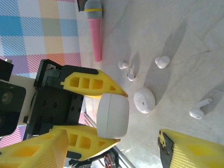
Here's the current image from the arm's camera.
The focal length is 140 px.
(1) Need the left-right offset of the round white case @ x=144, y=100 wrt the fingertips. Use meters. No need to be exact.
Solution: right by 0.06
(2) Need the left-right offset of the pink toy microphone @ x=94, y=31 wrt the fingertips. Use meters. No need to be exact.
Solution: left by 0.05
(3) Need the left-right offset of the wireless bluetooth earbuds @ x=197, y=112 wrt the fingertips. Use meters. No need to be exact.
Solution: right by 0.11
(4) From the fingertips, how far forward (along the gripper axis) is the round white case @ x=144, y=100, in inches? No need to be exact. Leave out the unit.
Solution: 6
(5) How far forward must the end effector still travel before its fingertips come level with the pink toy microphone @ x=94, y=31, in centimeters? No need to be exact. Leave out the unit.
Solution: 37
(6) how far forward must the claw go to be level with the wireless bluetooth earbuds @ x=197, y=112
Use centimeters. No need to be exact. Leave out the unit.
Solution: 7
